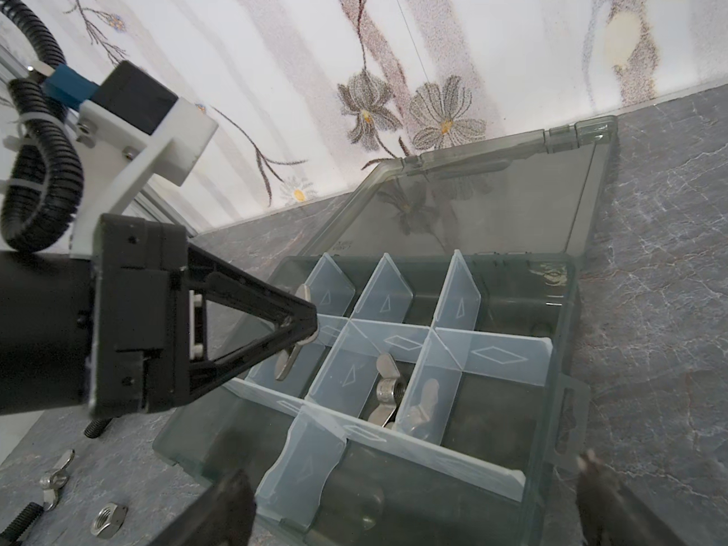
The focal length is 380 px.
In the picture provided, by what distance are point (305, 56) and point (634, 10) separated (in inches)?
14.54

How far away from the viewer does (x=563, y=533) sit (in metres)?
0.180

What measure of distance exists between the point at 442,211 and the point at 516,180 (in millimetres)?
81

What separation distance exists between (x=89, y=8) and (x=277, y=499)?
0.634 meters

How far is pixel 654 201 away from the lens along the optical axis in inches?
10.59

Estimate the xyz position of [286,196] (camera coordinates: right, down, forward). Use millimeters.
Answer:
(-128, -125, 681)

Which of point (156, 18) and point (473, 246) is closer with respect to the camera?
point (473, 246)

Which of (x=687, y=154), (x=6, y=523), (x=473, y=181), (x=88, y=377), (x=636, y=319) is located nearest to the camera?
(x=88, y=377)

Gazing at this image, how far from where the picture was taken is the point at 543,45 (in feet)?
1.253

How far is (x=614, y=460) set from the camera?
0.186 metres

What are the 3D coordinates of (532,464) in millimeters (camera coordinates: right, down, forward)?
(78, 81, 164)

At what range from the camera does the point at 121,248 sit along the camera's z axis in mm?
144

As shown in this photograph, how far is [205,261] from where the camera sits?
0.185 m

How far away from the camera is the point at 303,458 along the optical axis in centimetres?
25.3

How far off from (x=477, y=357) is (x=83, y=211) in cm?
20.8

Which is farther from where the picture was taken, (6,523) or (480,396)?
(6,523)

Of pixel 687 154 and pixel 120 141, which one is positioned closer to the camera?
pixel 120 141

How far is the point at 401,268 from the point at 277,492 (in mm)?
173

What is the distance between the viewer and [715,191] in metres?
0.246

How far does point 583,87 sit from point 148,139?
0.421 metres

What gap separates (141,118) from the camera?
0.620ft

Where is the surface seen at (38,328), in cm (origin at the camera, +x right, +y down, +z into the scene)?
(-11.0, 1.8, 14.7)

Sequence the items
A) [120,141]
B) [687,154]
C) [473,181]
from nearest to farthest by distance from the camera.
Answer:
[120,141]
[687,154]
[473,181]
